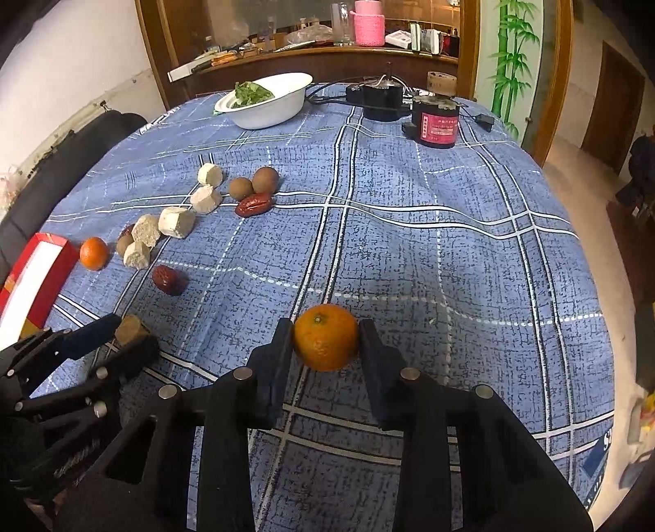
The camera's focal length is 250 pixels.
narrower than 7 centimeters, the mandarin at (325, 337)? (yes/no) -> yes
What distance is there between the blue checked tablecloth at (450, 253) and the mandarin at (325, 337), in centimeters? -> 10.3 centimeters
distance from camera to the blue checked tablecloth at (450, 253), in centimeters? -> 15.2 centimeters
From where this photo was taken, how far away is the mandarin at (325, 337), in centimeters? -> 10.6 centimeters
